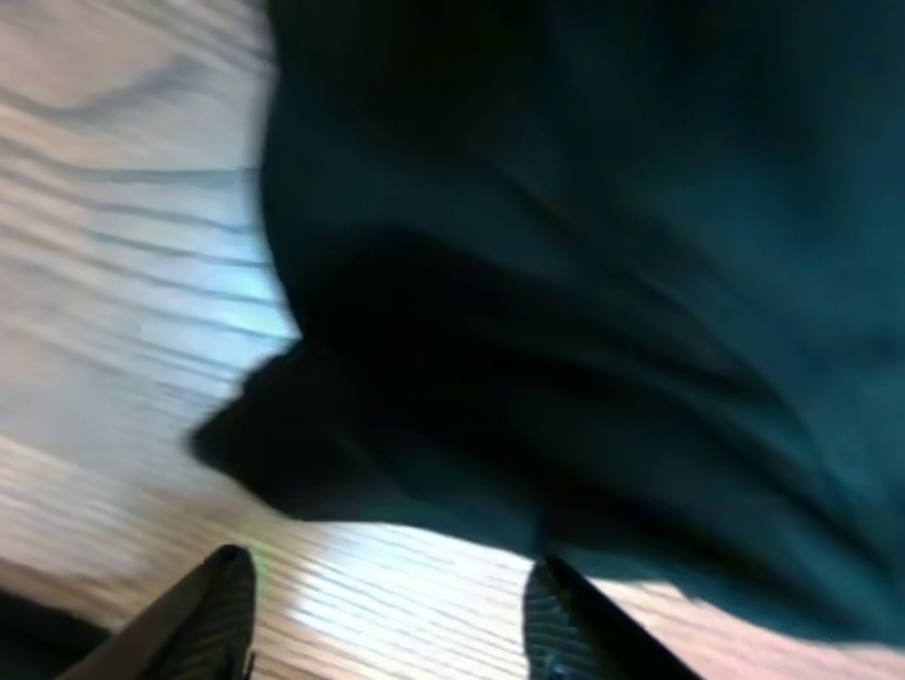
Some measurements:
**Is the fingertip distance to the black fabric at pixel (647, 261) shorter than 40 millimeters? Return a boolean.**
false

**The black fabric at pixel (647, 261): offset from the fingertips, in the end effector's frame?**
48 millimeters to the right, then 35 millimeters up, then 44 millimeters forward

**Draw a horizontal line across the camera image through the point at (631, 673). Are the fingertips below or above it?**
above

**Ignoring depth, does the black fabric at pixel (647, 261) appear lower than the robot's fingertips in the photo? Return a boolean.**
false

